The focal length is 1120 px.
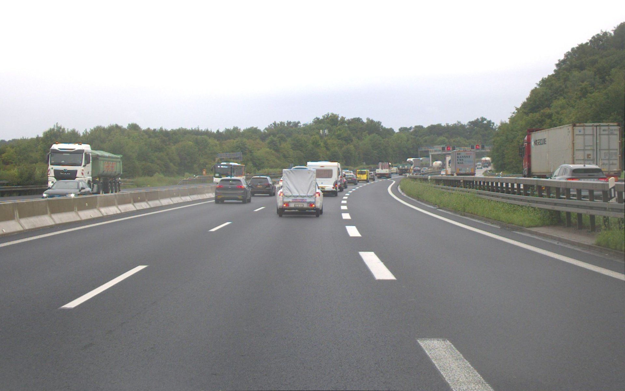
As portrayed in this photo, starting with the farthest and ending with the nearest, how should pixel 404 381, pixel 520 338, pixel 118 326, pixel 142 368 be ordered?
pixel 118 326, pixel 520 338, pixel 142 368, pixel 404 381

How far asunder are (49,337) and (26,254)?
11.3 metres

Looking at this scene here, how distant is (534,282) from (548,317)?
3965 mm

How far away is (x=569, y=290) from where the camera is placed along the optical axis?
598 inches

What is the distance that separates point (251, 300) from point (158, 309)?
1334 mm

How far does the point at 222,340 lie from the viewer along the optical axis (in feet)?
34.3

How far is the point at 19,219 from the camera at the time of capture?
1131 inches

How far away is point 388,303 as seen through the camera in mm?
13347

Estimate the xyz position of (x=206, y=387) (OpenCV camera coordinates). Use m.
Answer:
(-0.75, 1.42, 8.12)

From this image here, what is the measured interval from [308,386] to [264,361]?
132cm

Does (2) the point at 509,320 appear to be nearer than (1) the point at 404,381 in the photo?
No

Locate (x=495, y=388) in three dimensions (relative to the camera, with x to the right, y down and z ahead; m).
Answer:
(1.35, 1.42, 8.12)

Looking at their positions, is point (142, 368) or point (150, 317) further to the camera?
point (150, 317)

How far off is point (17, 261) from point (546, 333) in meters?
11.3

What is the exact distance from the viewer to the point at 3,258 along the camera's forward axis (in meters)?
20.3

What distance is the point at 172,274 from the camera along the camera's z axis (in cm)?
1719

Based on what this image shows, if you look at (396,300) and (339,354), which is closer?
(339,354)

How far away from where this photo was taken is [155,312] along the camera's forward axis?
12.4 m

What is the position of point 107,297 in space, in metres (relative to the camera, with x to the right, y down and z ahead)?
(-2.52, 1.31, 13.91)

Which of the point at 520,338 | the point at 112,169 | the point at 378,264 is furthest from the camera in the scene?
the point at 112,169

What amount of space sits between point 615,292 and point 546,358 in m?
5.82

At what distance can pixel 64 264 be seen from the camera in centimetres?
1909

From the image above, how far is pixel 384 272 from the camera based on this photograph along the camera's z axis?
17.8 m
